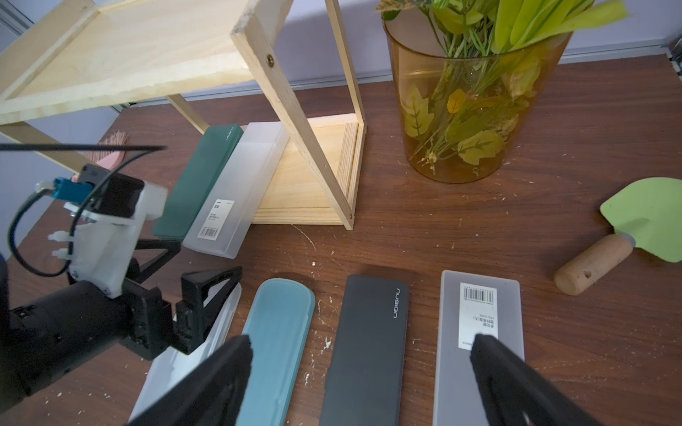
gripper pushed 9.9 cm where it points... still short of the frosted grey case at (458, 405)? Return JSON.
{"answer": false}
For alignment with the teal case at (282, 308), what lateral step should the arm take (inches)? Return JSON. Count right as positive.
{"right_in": -3.2}
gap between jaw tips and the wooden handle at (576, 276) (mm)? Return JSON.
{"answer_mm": 233}
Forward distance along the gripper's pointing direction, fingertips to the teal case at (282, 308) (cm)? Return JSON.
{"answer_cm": 14.5}
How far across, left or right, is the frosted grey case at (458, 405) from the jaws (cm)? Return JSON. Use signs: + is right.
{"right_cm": 9.1}
